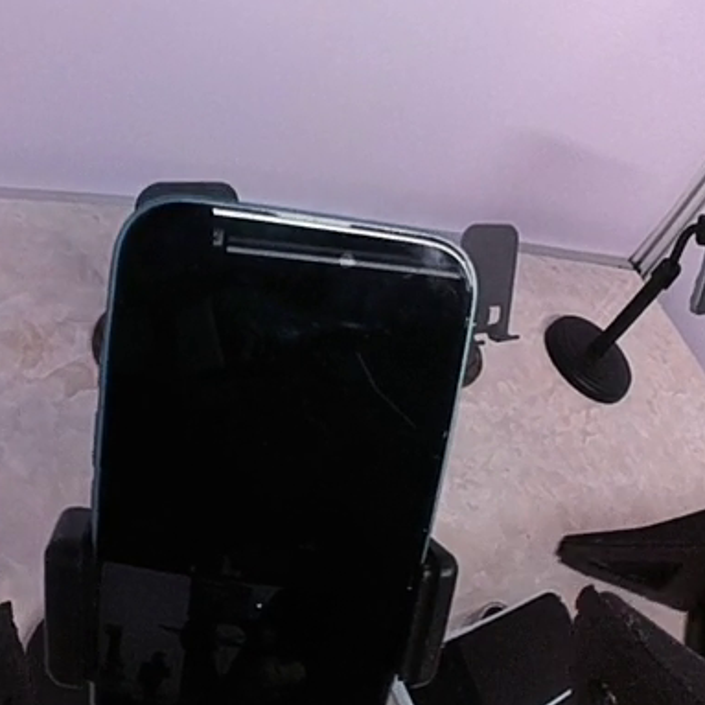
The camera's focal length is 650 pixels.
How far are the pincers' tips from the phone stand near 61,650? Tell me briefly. About 5.5 centimetres straight-line.
